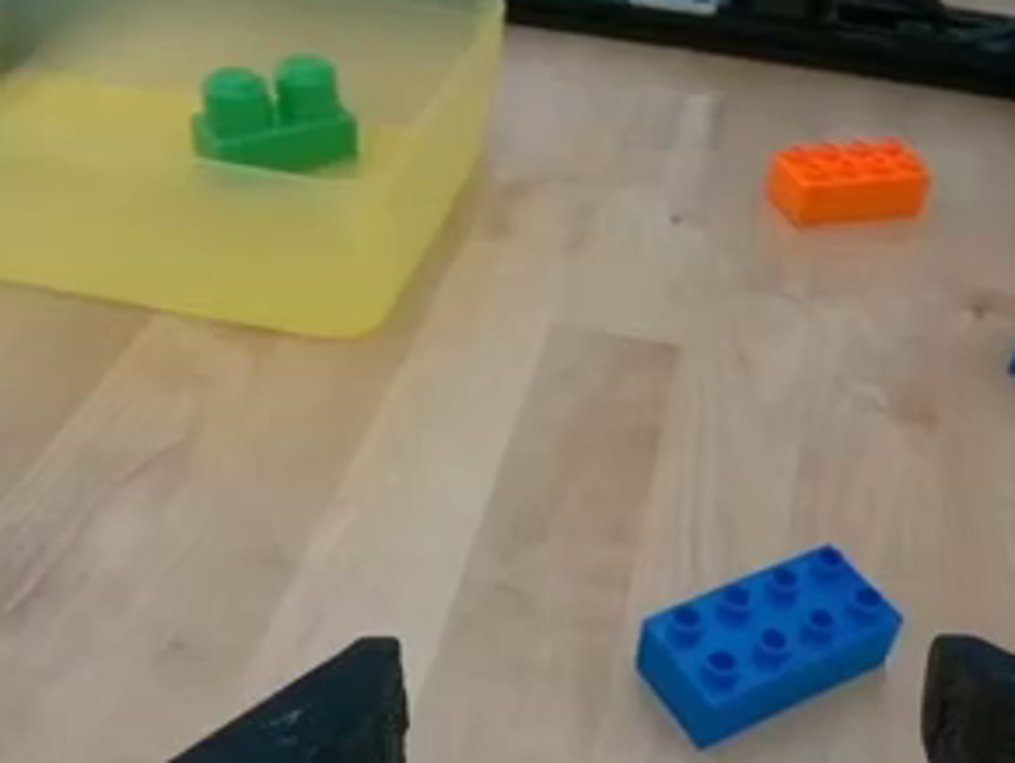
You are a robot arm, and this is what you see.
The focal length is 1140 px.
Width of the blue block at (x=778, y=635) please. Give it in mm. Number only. 35
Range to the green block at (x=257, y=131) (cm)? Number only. 47.4
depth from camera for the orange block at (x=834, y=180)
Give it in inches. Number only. 19.0
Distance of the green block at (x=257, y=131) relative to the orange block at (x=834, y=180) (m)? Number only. 0.245
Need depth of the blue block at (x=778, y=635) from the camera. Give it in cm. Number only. 29.4
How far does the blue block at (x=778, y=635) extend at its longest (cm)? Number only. 6.5
